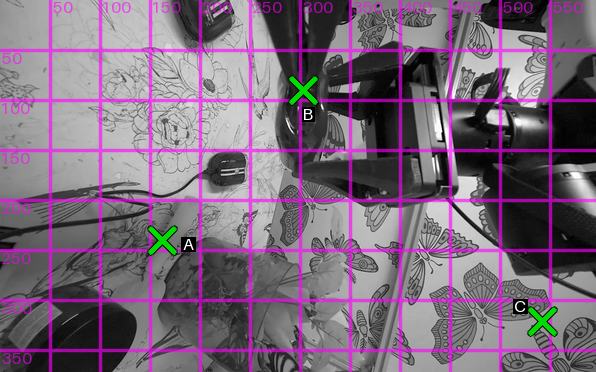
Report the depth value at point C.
About 509 mm
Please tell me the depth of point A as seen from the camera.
About 277 mm
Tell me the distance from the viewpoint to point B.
About 109 mm
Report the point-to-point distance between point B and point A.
About 274 mm
